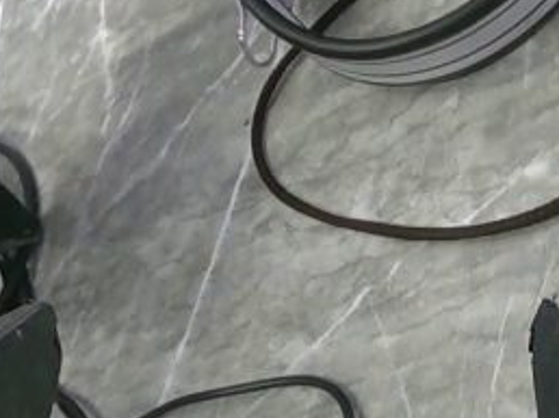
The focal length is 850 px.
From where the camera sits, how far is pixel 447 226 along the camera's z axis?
0.29 metres

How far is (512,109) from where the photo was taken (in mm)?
290

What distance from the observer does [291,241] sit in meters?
0.34

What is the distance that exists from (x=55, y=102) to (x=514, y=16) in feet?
0.98

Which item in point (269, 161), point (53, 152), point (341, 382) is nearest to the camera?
point (341, 382)

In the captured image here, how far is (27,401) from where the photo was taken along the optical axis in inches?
5.31

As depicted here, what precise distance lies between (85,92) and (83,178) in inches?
2.23

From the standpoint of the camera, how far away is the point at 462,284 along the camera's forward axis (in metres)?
0.28

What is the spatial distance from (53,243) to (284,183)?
0.16m

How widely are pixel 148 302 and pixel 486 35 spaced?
0.620 ft

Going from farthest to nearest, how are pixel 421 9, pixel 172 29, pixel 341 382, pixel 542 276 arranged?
pixel 172 29
pixel 421 9
pixel 341 382
pixel 542 276

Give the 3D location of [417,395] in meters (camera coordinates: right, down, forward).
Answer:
(0.045, 0.061, 0.276)

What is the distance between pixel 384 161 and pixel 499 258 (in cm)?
6.6

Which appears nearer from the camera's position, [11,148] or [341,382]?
[341,382]

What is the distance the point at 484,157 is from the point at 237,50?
0.15 meters

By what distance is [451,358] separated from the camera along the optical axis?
0.27 meters

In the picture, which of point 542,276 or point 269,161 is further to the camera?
point 269,161

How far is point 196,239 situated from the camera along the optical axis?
0.38m

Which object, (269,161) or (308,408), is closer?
(308,408)

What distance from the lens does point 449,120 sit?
1.005 feet

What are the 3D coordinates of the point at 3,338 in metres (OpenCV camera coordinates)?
(-0.041, 0.019, 0.127)

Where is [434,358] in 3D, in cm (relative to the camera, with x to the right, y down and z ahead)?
(5.1, 4.9, 27.7)

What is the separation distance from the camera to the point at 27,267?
0.45 meters
